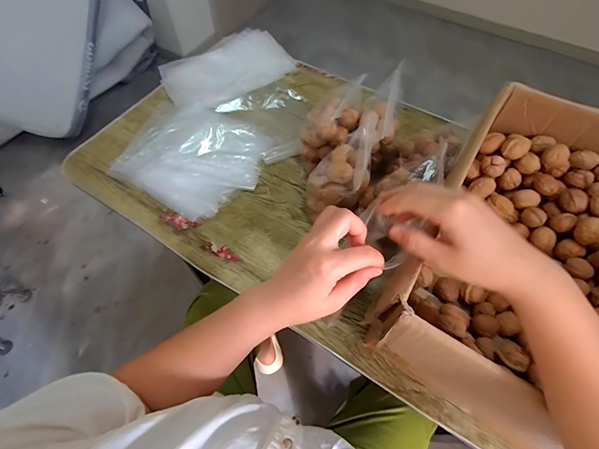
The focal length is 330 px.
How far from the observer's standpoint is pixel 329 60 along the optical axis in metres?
2.187

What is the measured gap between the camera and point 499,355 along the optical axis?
422 millimetres

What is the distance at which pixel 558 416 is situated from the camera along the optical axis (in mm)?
255

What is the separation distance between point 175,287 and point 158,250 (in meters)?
0.169

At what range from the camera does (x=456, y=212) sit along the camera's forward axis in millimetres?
285

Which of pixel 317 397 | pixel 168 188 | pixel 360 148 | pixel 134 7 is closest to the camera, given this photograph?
pixel 360 148

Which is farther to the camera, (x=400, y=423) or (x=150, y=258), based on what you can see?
(x=150, y=258)

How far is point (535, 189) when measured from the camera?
1.645 feet

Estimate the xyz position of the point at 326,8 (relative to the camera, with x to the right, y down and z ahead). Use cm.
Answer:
(16.6, -134.4, 207.4)

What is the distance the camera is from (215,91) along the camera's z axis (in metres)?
0.732

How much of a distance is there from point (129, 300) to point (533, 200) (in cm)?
131.7

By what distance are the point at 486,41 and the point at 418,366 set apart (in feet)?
7.510

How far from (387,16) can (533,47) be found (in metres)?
0.873

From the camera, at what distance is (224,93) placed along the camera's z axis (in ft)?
2.413

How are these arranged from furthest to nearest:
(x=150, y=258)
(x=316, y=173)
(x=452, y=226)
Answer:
1. (x=150, y=258)
2. (x=316, y=173)
3. (x=452, y=226)

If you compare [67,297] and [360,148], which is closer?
[360,148]

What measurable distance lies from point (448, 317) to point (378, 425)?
0.286 meters

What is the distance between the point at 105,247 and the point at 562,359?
5.100ft

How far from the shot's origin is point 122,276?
1384 mm

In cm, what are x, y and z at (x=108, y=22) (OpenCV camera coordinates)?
(-84.9, -90.1, 148.7)

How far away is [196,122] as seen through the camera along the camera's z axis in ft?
2.301

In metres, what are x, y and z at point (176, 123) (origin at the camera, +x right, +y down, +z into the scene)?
(-0.259, -0.211, 0.701)
